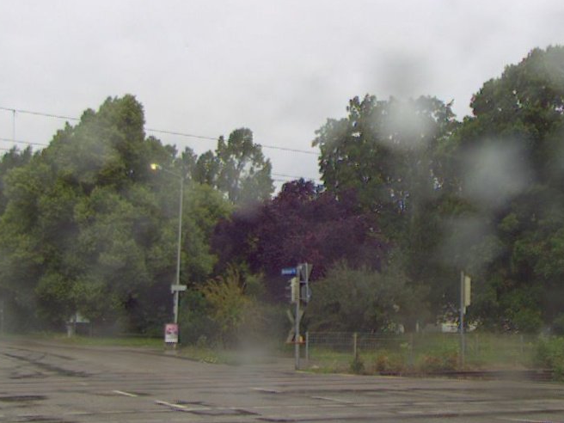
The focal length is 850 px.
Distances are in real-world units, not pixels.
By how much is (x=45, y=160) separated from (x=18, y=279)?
327 inches

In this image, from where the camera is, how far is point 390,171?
228 ft

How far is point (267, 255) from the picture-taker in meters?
47.8

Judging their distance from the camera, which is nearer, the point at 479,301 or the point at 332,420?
the point at 332,420

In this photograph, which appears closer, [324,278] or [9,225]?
[324,278]

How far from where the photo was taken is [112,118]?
192 feet

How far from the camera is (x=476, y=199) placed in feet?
161

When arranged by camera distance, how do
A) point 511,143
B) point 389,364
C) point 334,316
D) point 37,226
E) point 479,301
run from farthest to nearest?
1. point 37,226
2. point 479,301
3. point 511,143
4. point 334,316
5. point 389,364

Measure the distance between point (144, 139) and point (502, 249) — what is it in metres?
25.0

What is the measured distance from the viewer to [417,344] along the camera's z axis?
38204 mm

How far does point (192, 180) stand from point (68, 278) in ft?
67.2

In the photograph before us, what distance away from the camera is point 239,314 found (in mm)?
41807

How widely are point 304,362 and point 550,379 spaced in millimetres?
8195

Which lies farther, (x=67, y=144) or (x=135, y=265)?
(x=67, y=144)

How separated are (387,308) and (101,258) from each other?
2145cm

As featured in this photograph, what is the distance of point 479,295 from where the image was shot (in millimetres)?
46997

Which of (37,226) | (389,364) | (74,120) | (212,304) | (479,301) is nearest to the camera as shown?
(389,364)

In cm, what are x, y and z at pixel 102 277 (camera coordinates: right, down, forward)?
(-1142, 403, 5364)

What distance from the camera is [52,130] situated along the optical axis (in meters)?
58.6

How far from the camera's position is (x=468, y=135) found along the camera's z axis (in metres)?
49.1

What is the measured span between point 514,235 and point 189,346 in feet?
69.0

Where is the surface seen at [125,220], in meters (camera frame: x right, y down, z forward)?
(-10.43, 0.63, 56.68)

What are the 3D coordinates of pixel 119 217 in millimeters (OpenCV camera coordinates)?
(-10269, 400, 53854)
